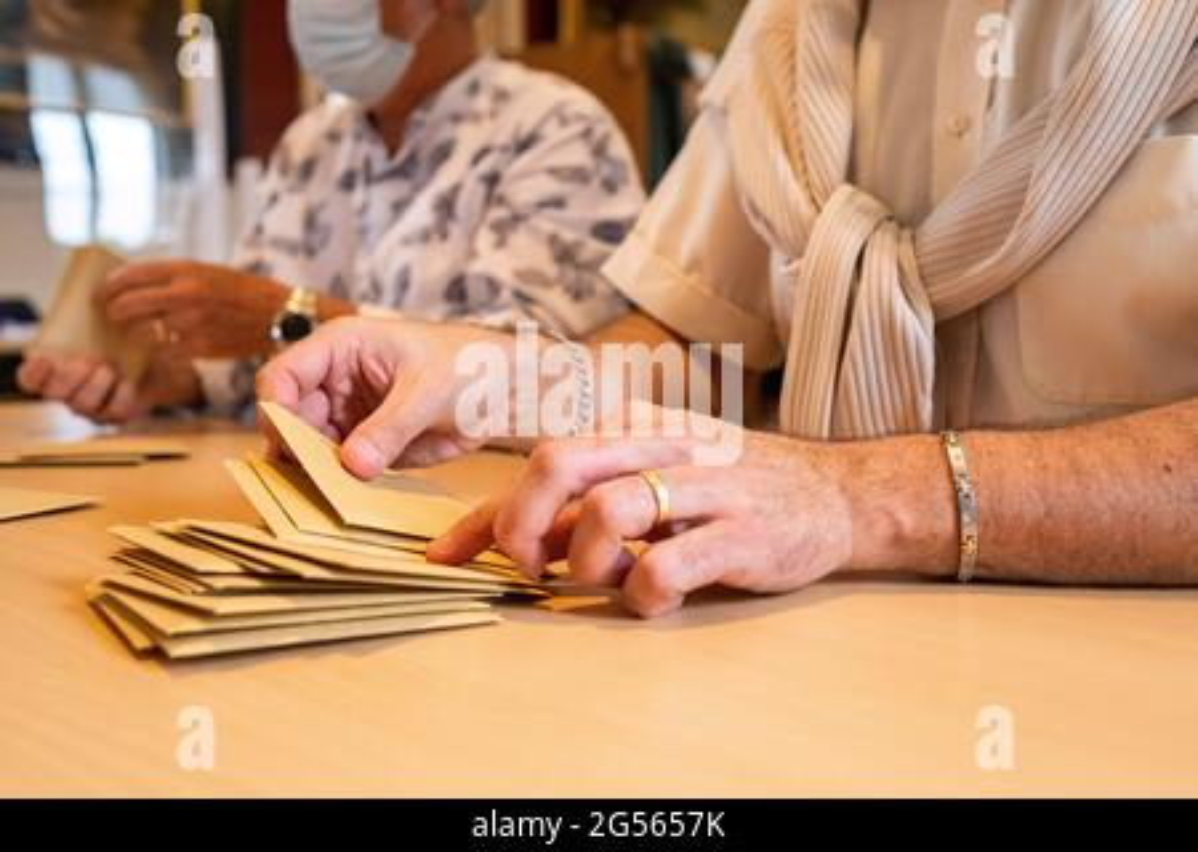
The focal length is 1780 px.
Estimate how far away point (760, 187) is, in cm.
94.3
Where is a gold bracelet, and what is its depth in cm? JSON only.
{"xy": [962, 504], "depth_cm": 70.3}
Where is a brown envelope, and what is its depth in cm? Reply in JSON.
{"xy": [366, 496], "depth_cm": 71.2}
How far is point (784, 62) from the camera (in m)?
0.972
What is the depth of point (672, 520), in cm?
66.4
